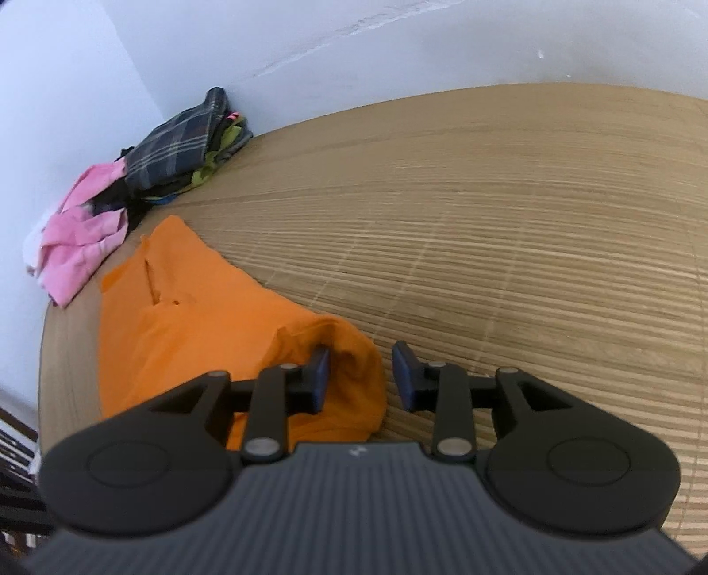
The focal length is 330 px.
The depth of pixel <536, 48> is 0.319 m.
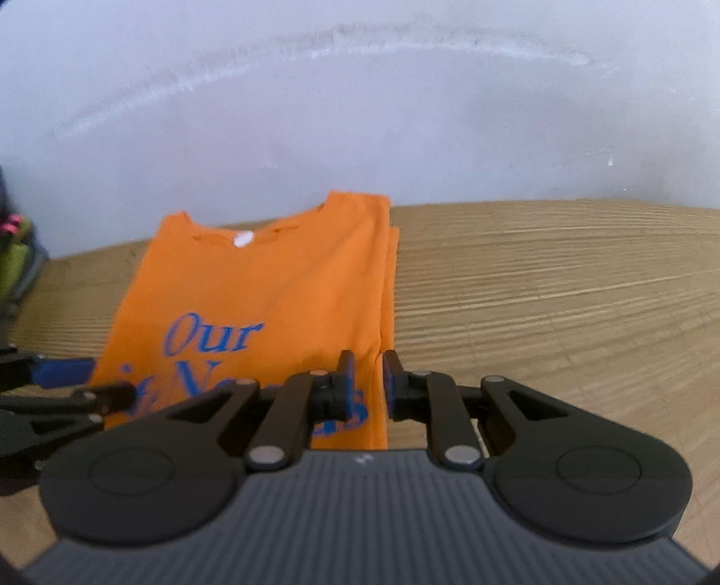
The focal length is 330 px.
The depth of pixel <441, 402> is 0.081 m.
